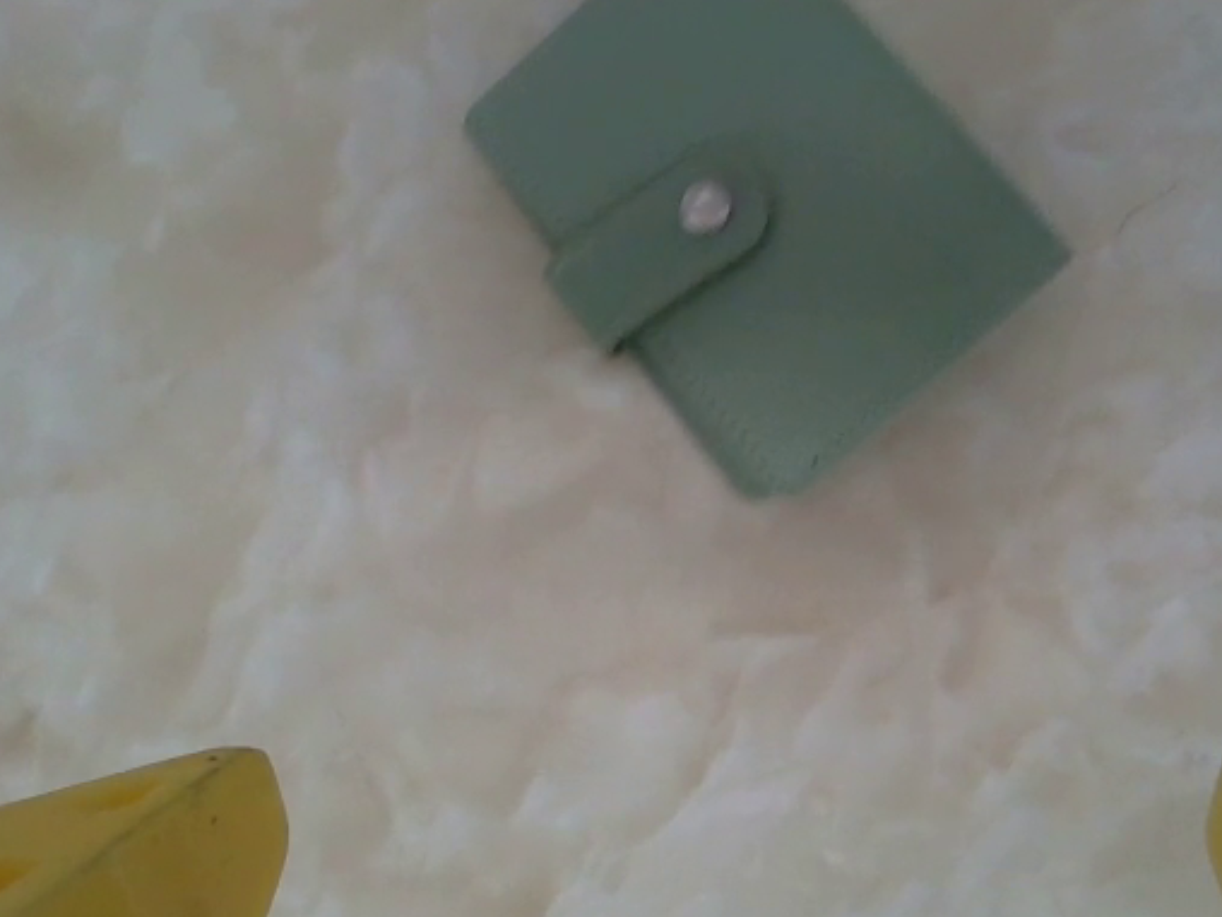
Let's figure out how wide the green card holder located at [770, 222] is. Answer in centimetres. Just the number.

10.5

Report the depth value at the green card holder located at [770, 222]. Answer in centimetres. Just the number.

18.2

